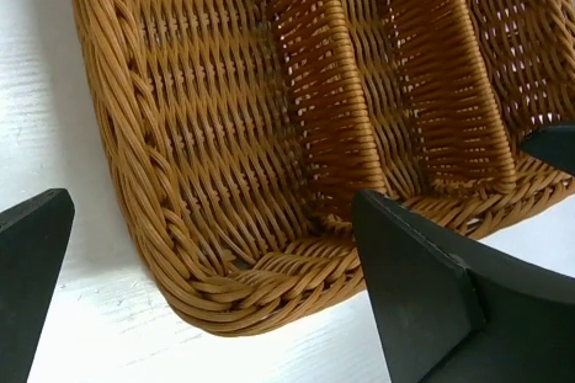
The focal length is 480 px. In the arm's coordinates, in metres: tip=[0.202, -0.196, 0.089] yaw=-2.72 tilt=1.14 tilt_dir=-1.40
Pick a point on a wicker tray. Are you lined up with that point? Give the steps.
Wicker tray: at (289, 57)
Going straight down, the gripper lands at: (184, 205)
Gap right in the image ≈ 0.071 m
Gap up in the image ≈ 0.080 m
Image right, in the arm's axes = (cos(yaw), sin(yaw)) = (cos(-2.72), sin(-2.72)) = (-0.912, -0.409)
Image up, in the arm's axes = (-sin(yaw), cos(yaw)) = (0.409, -0.912)
Move = gap right × image right + gap up × image up = 0.071 × (-0.912, -0.409) + 0.080 × (0.409, -0.912) = (-0.032, -0.102) m
New position = tip + move = (0.202, -0.196) + (-0.032, -0.102) = (0.170, -0.298) m
Length of the move = √((-0.032)² + (-0.102)²) = 0.107 m
Lined up (within 0.02 m)? 0.107 ≥ 0.02, so no
